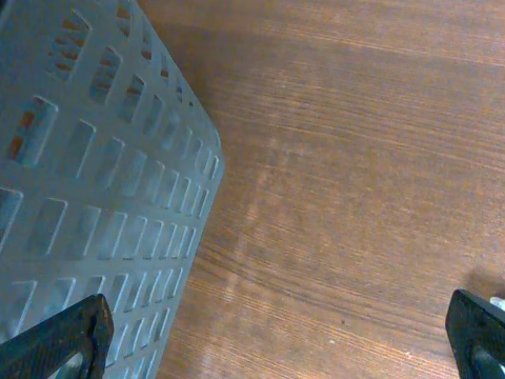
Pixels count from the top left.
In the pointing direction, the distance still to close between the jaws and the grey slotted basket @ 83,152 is 0.08 m.
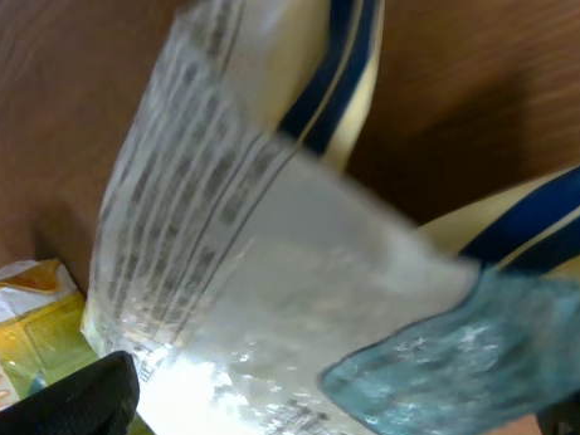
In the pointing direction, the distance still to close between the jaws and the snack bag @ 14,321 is 0.10 m.
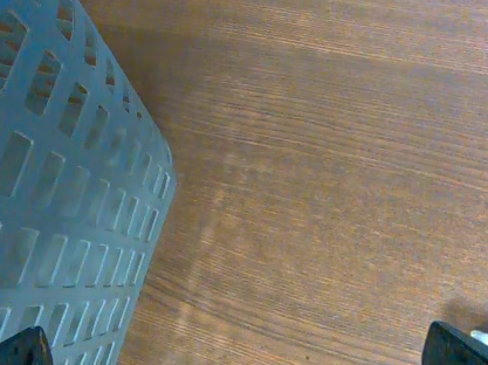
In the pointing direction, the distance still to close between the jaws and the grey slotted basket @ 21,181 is 0.08 m.
